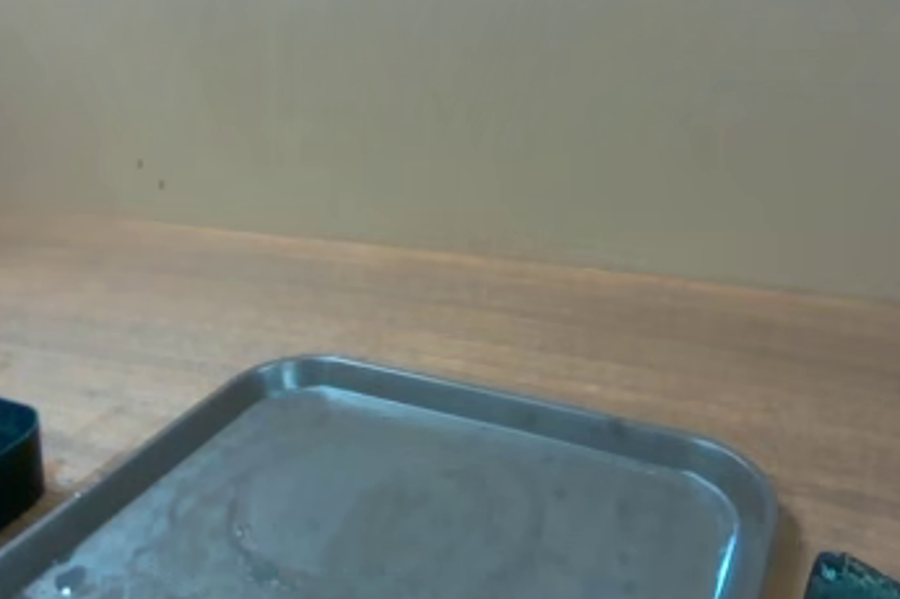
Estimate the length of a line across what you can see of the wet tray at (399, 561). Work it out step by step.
True size ≈ 33.0 cm
Edge pixels: (2, 552), (766, 555)
Apparent size = sqrt((766 - 2)^2 + (555 - 552)^2) = 764 px
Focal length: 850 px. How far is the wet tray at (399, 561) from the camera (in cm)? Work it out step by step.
Depth = focal length * true size / apparent size = 850 * 33.0 / 764 = 36.7 cm
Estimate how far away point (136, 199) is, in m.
0.831
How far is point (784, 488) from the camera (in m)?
0.393
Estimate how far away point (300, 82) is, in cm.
69.2
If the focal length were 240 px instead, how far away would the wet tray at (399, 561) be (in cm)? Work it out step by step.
Depth = focal length * true size / apparent size = 240 * 33.0 / 764 = 10.4 cm
